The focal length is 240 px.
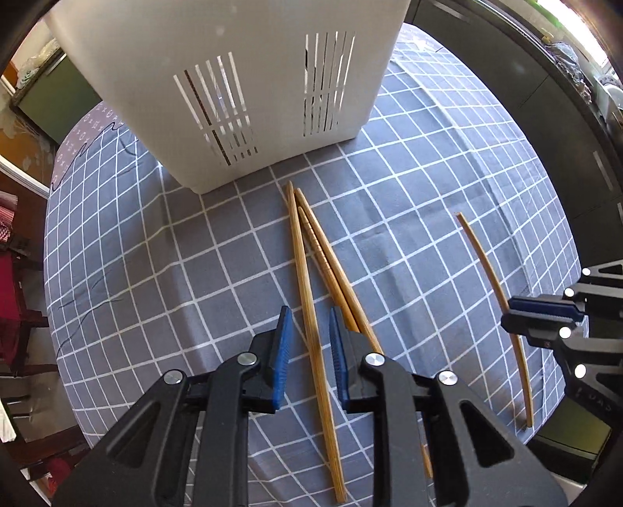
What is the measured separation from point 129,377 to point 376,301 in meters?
0.19

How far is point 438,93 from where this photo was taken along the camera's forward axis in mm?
184

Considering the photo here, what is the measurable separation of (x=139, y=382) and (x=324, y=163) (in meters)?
0.21

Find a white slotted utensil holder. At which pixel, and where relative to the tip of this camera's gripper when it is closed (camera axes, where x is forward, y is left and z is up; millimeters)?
(249, 90), offset (-45, 26, 107)

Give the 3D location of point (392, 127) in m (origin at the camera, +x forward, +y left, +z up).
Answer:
(0.169, -0.068, 0.106)

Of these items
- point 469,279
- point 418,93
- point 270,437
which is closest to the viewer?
point 270,437

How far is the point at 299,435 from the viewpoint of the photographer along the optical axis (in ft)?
0.40

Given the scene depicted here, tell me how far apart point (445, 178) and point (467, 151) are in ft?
0.16

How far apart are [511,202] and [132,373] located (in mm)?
349

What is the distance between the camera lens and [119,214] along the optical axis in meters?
0.15

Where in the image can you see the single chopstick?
(491, 273)

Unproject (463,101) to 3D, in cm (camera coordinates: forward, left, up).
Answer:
(18.6, -17.4, 17.3)

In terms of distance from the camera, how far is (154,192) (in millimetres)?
153

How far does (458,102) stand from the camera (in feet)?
0.60

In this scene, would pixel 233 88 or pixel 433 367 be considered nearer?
pixel 233 88

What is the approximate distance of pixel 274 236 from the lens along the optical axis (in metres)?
0.15

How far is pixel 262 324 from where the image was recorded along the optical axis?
13.7 cm

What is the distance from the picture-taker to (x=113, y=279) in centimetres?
13.9

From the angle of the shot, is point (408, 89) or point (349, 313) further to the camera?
point (408, 89)
